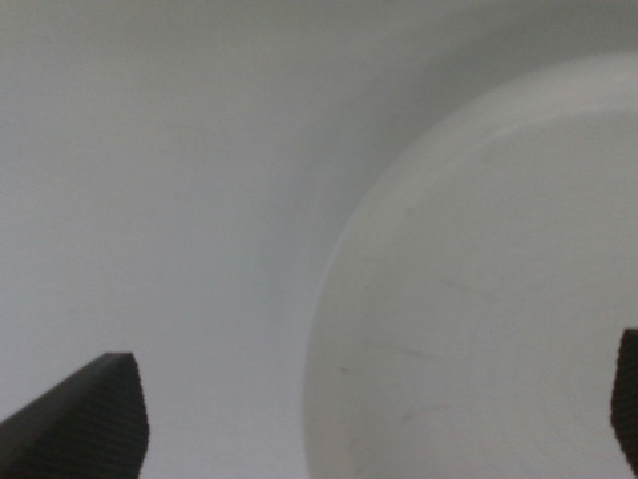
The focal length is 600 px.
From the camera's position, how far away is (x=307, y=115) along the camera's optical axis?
0.176 m

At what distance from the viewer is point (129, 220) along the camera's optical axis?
18.1 centimetres

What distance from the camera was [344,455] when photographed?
179 mm

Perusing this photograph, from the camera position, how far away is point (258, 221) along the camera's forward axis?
17.8 cm

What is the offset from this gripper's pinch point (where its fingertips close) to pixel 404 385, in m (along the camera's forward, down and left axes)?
(0.059, 0.014, -0.014)

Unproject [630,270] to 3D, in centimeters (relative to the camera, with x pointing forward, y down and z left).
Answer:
(17.2, 0.9, -9.1)

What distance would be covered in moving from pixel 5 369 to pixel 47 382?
0.042 feet

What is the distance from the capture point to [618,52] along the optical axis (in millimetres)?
170

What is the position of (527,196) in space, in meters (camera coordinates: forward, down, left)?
(0.173, -0.013, -0.061)

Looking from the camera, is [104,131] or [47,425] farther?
[104,131]

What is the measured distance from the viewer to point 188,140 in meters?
0.179

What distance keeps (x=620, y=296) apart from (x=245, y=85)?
0.126 meters

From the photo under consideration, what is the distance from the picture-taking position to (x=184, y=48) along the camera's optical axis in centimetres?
17.8

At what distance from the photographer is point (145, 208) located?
18.0 cm

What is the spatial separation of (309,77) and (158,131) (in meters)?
0.046

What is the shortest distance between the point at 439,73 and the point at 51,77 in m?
0.113

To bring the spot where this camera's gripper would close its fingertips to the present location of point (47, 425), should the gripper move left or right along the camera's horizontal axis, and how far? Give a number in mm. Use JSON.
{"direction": "left", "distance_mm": 51}

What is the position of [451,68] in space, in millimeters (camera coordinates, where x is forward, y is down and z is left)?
(173, -50, -38)

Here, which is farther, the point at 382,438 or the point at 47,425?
the point at 382,438

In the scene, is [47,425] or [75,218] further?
[75,218]

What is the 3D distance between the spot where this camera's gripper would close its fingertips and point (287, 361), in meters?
0.065

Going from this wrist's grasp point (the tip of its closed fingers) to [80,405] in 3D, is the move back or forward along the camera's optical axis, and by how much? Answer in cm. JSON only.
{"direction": "back", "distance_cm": 2.0}

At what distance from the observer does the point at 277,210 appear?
0.583 feet

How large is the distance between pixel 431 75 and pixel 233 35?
5.9 centimetres

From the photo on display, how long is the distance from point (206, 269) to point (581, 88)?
12.2cm
